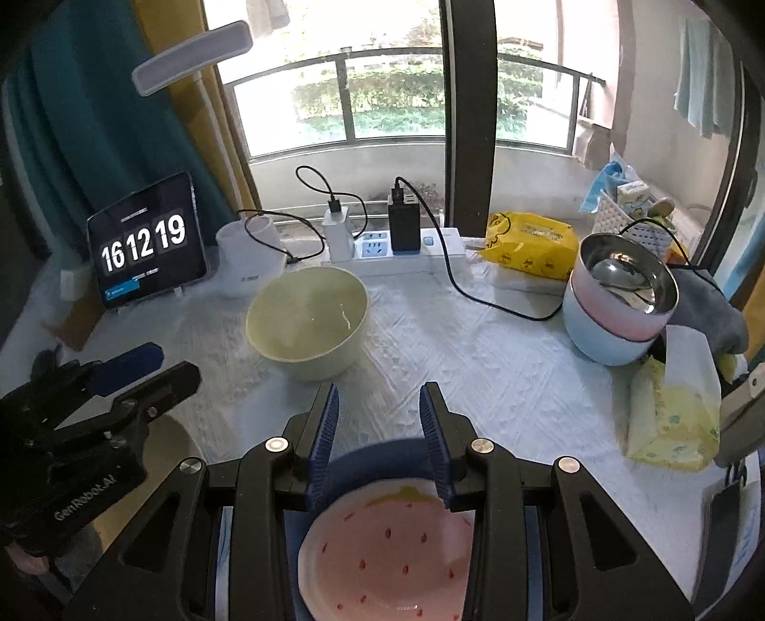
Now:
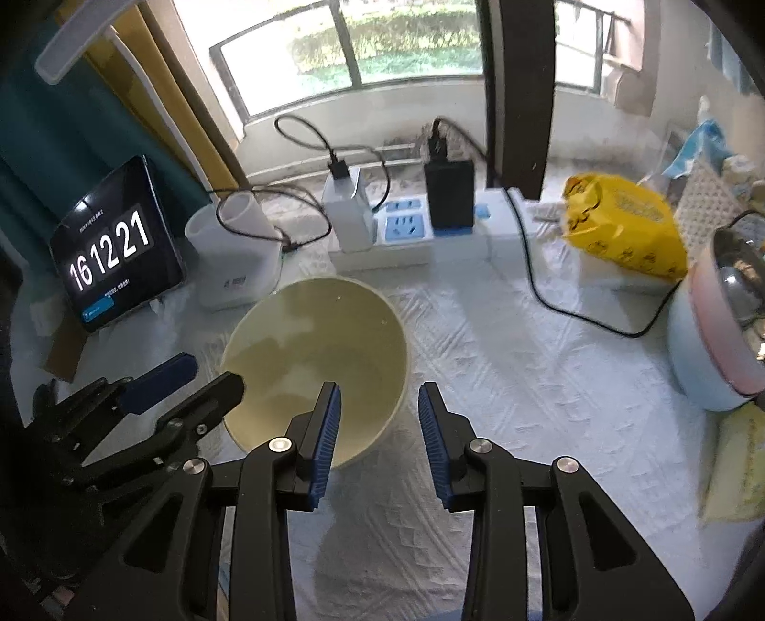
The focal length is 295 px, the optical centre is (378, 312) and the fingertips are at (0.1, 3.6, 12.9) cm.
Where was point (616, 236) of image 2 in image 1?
[517, 249]
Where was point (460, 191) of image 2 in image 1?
[411, 225]
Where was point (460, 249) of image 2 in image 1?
[411, 264]
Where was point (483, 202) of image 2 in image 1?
[430, 235]
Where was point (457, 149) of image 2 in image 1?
[411, 196]
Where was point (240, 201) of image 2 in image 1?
[262, 220]
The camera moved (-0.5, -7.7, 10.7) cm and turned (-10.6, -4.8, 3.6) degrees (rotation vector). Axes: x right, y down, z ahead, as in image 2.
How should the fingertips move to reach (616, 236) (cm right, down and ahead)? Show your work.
Same point in image 1: (517, 249)
Lens distortion: too large to triangulate
Depth by eye ≈ 16.5 cm
Right of the camera ≈ 18.2 cm
Down from the camera ≈ -5.8 cm
From the fingertips = (right, down, depth) − fingertips = (18.2, -5.8, 16.5) − (0.1, 3.6, 12.9) = (18.1, -9.4, 3.6) cm
Would closing now pinch that exact spot? no
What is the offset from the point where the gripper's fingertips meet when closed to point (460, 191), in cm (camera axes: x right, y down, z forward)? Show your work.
Same point in image 1: (411, 225)
Lens distortion: too large to triangulate
Depth by eye ≈ 20.3 cm
Right of the camera ≈ 6.2 cm
Down from the camera ≈ -9.1 cm
From the fingertips = (right, down, depth) − fingertips = (6.2, -9.1, 20.3) − (0.1, 3.6, 12.9) = (6.1, -12.7, 7.4) cm
Would closing now pinch that exact spot? no
